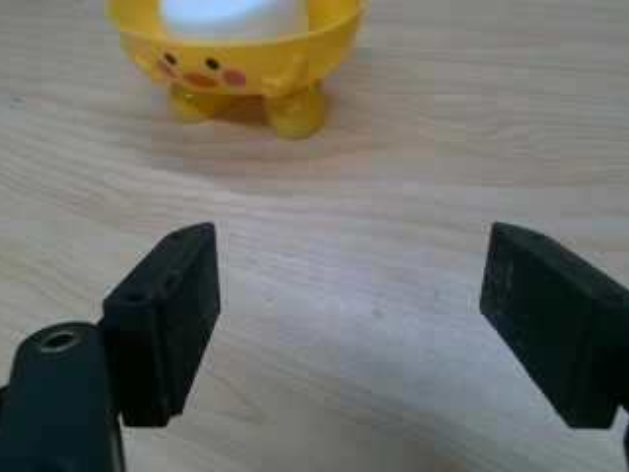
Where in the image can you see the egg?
[236,14]

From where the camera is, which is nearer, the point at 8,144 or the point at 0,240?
the point at 0,240

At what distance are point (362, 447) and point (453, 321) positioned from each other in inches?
2.06

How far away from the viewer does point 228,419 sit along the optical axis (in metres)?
0.142

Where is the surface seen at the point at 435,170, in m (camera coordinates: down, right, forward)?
(-0.029, 0.054, 0.190)

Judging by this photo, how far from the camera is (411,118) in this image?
0.691ft

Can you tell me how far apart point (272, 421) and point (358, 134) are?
5.32 inches

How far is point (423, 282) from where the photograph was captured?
0.524ft

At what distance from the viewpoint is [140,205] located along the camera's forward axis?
0.202 metres

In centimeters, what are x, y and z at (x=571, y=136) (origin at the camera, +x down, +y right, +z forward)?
(-4.5, 11.5, 19.0)

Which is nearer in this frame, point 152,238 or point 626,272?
point 626,272

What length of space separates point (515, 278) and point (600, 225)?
0.101 meters

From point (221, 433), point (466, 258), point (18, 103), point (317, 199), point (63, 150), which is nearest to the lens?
point (221, 433)

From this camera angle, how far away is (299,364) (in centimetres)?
14.9

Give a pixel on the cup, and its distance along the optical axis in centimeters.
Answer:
(236, 59), 17.1 centimeters

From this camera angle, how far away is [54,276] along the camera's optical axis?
0.185 meters

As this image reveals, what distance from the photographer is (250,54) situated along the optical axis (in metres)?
0.168

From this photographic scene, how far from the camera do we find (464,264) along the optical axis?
162 mm

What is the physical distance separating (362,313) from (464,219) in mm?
58
